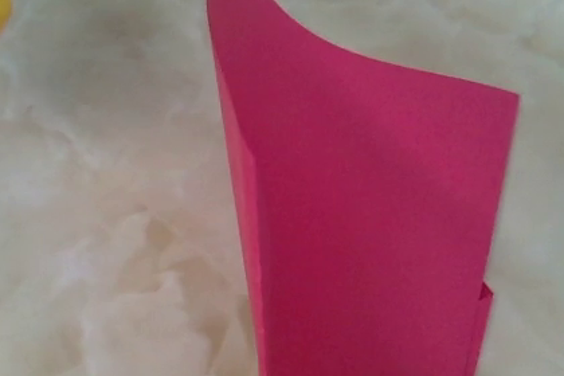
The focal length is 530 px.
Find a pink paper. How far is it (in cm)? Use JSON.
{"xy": [368, 163], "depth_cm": 13.9}
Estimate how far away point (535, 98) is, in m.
0.14
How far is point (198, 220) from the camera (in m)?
0.14
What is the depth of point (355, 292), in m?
0.12
